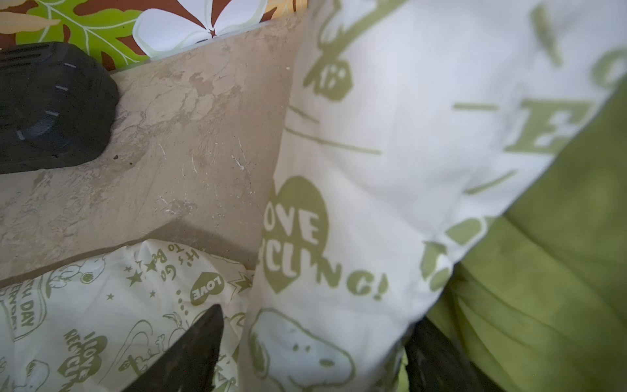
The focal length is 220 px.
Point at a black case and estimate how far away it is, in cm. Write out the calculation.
Position in the image: (51, 101)
Edges: (60, 42), (60, 167)
Size in the image = 167 - 42 = 125 px
Real size ~ 14.3 cm
Depth = focal length * real size / size in the image = 220 * 14.3 / 125 = 25.2 cm
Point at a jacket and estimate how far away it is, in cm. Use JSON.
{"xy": [390, 162], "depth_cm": 5.3}
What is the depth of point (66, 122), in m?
0.243
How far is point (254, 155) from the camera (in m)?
0.272
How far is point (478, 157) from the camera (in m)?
0.055
